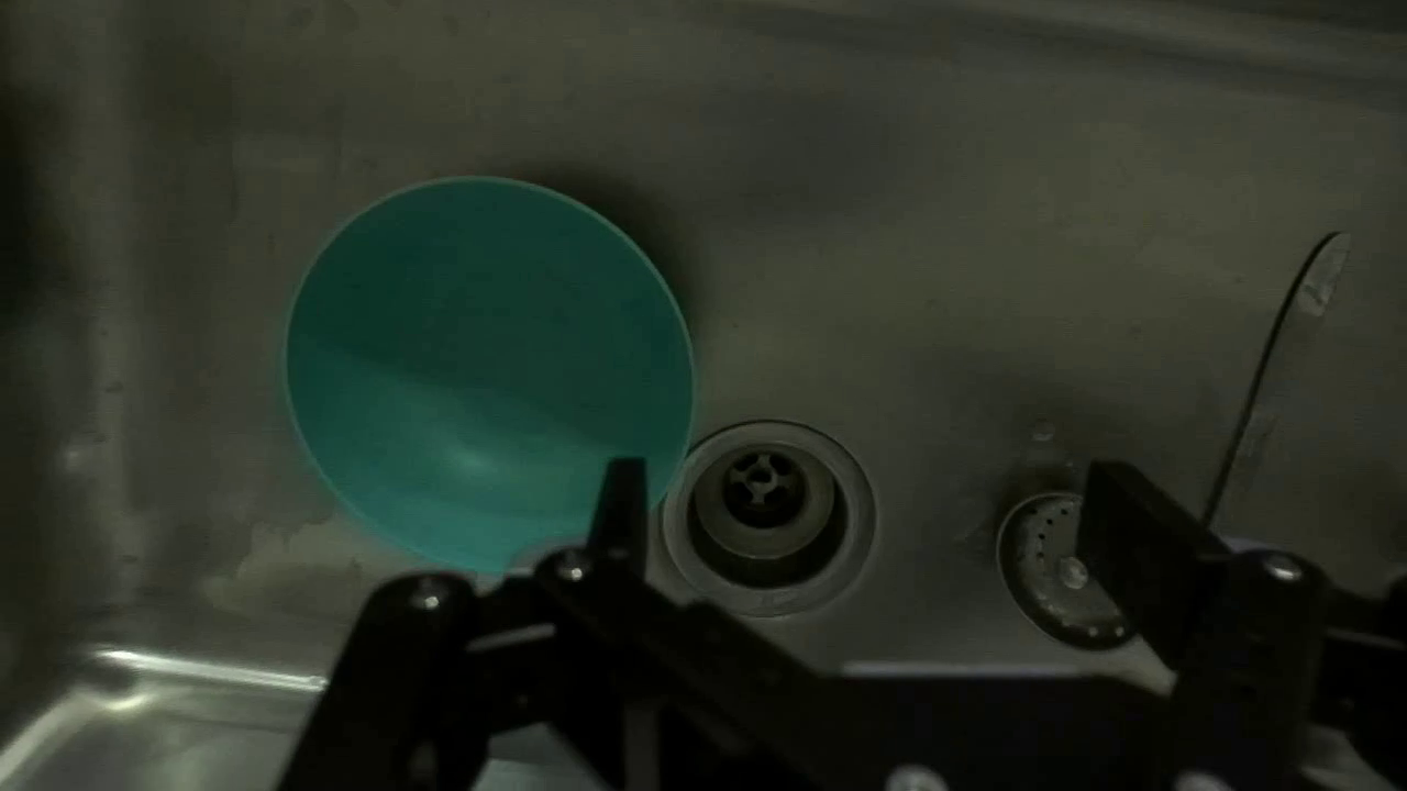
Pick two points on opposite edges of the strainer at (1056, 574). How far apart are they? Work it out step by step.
True size ≈ 8.5 cm
Opposite edges: (1027, 498), (1084, 648)
Apparent size = √((1084 − 1027)² + (648 − 498)²) = 160 px
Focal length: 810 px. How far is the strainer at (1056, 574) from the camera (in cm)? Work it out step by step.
Depth = focal length × true size ÷ apparent size = 810 × 8.5 ÷ 160 = 43.0 cm
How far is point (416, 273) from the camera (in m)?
0.362
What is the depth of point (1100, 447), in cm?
40.6
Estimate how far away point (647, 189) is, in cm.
37.1
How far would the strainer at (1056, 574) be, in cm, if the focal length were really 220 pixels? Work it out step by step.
Depth = focal length × true size ÷ apparent size = 220 × 8.5 ÷ 160 = 11.7 cm
